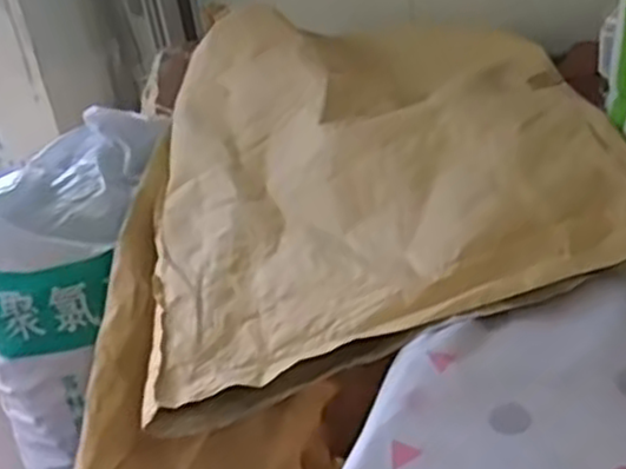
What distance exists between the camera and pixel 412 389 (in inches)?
26.90

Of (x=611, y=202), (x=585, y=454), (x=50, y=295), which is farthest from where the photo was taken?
(x=50, y=295)

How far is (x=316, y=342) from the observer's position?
2.614 ft

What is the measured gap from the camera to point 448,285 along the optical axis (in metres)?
0.770

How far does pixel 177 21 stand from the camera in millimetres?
1447

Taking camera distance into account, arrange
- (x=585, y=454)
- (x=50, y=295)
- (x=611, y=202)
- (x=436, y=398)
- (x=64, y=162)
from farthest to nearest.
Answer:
(x=64, y=162) > (x=50, y=295) > (x=611, y=202) > (x=436, y=398) > (x=585, y=454)

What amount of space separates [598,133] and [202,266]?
0.424m

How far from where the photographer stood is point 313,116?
0.977 m

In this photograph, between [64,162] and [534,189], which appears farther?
[64,162]

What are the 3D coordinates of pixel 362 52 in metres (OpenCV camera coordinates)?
(0.071, -0.260, 1.216)

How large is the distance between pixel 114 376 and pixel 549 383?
485 mm

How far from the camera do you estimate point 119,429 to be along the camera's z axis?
0.935 metres

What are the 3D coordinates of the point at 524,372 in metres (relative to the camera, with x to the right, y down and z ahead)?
(0.166, 0.109, 0.676)

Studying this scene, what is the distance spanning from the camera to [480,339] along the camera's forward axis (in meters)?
0.716

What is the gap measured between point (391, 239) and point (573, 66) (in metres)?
0.513

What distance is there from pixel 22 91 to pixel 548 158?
1.044 metres

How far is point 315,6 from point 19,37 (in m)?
0.507

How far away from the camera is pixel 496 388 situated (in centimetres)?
67.3

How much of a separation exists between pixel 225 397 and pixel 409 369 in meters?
0.181

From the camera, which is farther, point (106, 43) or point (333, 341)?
point (106, 43)

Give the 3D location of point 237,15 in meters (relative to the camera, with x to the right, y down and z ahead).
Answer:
(-0.106, -0.308, 1.208)

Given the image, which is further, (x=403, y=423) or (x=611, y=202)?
(x=611, y=202)

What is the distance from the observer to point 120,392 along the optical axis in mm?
936
